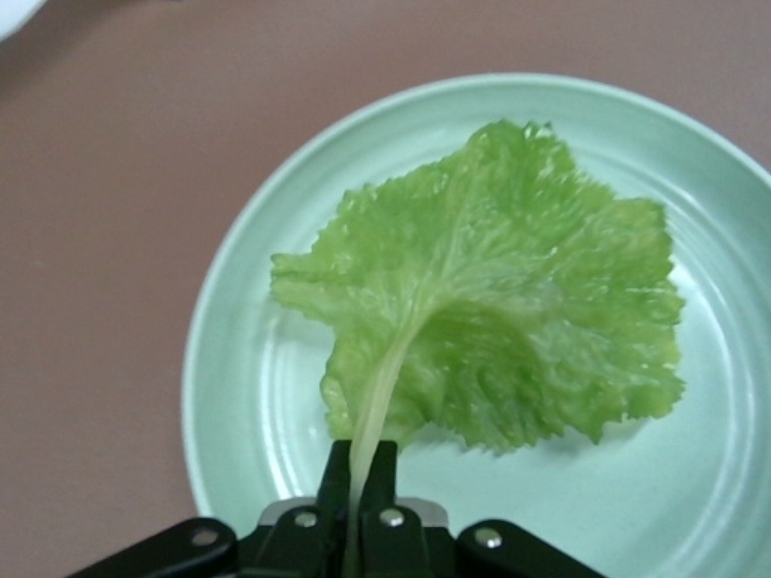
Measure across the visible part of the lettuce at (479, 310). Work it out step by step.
Physical span ≈ 11.6 cm
Endpoints: (323, 378), (668, 230)
Apparent span = √((668 − 323)² + (378 − 230)²) = 375 px
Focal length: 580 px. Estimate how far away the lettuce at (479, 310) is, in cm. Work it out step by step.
Distance = focal length × physical span ÷ apparent span = 580 × 11.6 ÷ 375 = 17.9 cm
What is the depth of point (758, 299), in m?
0.184
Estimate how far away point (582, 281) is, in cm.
17.1
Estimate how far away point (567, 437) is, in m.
0.177
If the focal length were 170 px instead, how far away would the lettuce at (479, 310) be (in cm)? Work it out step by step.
Distance = focal length × physical span ÷ apparent span = 170 × 11.6 ÷ 375 = 5.3 cm
